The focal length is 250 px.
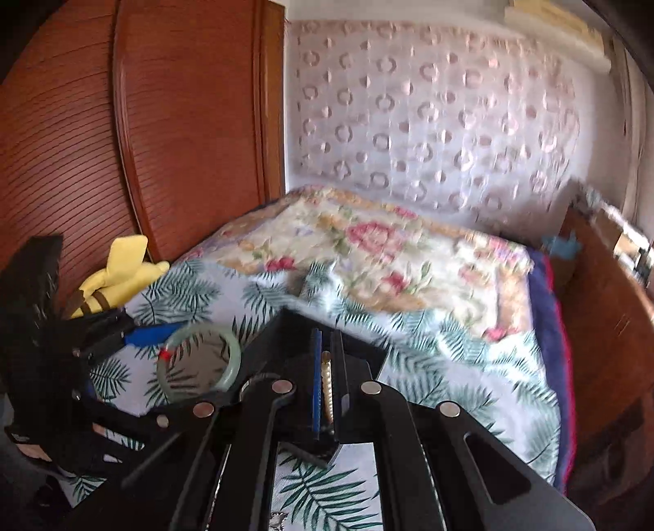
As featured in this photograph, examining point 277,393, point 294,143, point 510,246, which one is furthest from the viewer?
point 294,143

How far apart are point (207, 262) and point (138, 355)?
8.80 inches

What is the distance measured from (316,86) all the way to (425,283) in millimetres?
1818

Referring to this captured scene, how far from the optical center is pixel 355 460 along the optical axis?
0.638ft

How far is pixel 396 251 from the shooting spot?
0.98m

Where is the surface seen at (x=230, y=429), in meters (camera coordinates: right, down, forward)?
(-0.030, 0.049, 0.065)

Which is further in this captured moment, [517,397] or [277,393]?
[517,397]

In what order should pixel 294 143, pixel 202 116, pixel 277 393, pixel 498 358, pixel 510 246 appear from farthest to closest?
pixel 294 143, pixel 510 246, pixel 202 116, pixel 498 358, pixel 277 393

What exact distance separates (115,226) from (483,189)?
2.17m

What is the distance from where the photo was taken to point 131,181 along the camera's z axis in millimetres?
626

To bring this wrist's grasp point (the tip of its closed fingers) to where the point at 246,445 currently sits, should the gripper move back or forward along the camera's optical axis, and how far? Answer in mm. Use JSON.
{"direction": "back", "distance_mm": 77}

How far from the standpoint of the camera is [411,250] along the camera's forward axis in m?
1.00

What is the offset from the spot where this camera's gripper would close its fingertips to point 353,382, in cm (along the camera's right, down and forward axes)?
(0.9, 0.3, -4.4)

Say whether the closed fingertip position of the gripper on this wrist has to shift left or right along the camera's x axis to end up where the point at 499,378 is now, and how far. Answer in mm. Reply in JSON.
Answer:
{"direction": "right", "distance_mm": 225}

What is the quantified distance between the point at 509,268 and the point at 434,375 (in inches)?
37.80

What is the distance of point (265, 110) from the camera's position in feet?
3.49

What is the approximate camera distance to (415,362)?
28.4 centimetres

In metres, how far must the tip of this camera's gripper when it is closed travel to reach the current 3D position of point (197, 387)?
0.22

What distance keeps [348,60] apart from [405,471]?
2186mm

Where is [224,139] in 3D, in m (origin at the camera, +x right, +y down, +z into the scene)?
(-0.455, -0.612, 0.947)

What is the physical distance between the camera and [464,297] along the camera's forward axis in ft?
2.54

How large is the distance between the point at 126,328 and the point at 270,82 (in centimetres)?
215.9

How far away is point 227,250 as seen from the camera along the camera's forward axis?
86.1 centimetres

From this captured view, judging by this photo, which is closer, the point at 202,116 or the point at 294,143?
the point at 202,116

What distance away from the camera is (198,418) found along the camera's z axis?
0.201 ft

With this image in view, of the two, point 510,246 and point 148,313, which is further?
point 510,246

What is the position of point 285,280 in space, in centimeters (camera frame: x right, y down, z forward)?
(-12.7, 1.6, 80.0)
